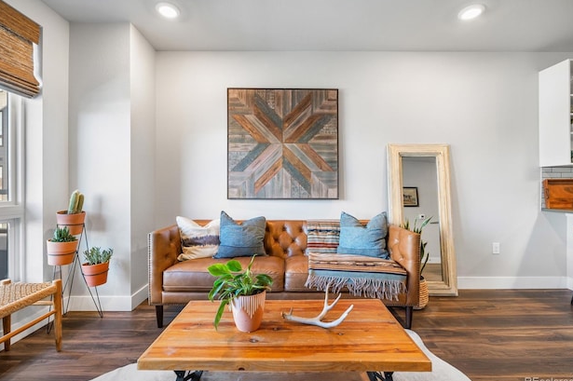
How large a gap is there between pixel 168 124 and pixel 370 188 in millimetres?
2337

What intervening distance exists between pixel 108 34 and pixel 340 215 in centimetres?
283

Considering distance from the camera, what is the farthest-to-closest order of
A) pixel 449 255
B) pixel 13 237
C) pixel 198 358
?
pixel 449 255 → pixel 13 237 → pixel 198 358

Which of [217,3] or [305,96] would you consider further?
[305,96]

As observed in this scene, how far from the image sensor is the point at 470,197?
117 inches

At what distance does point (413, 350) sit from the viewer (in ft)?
3.61

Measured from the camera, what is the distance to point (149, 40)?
279cm

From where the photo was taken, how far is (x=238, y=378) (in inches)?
61.1

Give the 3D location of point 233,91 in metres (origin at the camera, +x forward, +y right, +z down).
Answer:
(2.93, -0.57, -1.07)

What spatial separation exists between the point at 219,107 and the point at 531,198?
3.58m

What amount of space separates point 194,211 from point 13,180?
1.45m

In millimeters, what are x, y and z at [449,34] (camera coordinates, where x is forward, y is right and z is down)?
(2664, 1606, -1534)

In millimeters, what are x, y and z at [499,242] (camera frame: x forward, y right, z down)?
(2970, 2347, 574)

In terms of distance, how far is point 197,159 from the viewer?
298 centimetres

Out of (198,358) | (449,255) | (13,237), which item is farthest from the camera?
(449,255)

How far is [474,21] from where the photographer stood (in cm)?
247

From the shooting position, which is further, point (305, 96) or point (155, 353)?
point (305, 96)

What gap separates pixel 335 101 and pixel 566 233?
2.91 m

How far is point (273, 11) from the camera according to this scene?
91.8 inches

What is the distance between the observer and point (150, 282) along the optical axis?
2147 mm

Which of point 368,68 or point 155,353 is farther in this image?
point 368,68

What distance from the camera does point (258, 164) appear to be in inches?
115

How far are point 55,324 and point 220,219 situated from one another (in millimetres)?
1352
